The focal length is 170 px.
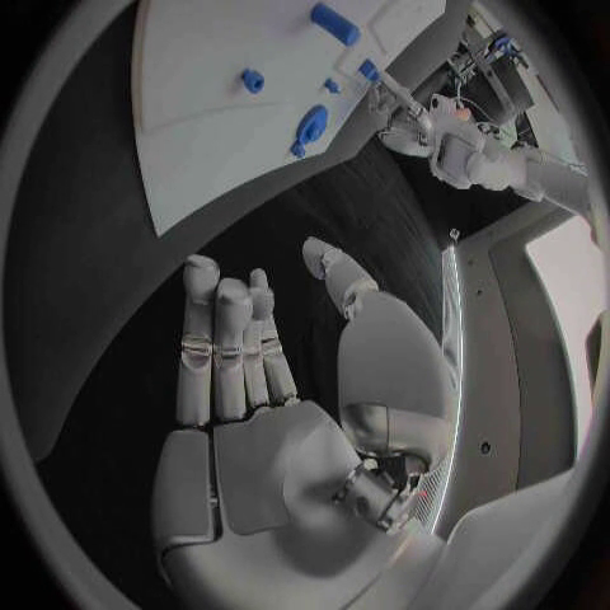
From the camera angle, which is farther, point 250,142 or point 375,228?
point 375,228

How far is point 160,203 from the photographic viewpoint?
126 millimetres

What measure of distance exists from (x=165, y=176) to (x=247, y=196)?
0.639 ft

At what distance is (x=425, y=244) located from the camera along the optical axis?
170.2cm

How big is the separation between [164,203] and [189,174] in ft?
0.117

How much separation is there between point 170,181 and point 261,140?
11.7 cm

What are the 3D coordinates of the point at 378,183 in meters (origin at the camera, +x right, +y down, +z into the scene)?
(0.706, -0.883, 1.343)

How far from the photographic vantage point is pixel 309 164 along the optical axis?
0.391 m

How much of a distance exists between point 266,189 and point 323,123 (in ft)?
0.529

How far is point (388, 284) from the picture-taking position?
1.080m

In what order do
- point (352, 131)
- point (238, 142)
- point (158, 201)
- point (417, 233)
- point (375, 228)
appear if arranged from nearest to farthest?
point (158, 201) → point (238, 142) → point (352, 131) → point (375, 228) → point (417, 233)

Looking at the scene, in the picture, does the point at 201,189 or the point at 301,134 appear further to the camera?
the point at 301,134

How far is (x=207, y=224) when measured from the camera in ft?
0.811

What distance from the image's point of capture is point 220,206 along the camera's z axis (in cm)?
24.4

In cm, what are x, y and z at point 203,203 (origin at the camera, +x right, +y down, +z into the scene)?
(-12.7, -10.3, 18.7)

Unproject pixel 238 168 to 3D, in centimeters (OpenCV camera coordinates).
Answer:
(-8.3, -14.1, 18.9)

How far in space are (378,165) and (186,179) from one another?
1.840 m

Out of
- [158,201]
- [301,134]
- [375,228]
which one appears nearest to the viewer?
[158,201]

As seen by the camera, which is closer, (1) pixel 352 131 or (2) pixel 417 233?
(1) pixel 352 131

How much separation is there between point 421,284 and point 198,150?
179.9cm

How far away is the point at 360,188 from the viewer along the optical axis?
114.2cm

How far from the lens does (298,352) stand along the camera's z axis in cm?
62.4

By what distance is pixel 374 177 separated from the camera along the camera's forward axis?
133.2 centimetres
